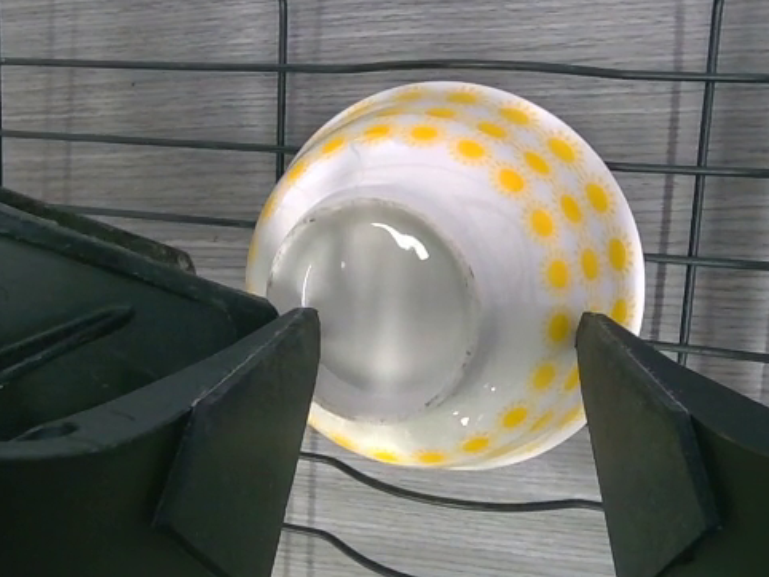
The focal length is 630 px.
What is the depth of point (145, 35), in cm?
24.0
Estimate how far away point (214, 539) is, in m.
0.09
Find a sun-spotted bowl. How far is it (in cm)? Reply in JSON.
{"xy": [447, 223], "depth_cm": 13.7}
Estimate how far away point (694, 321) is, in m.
0.20
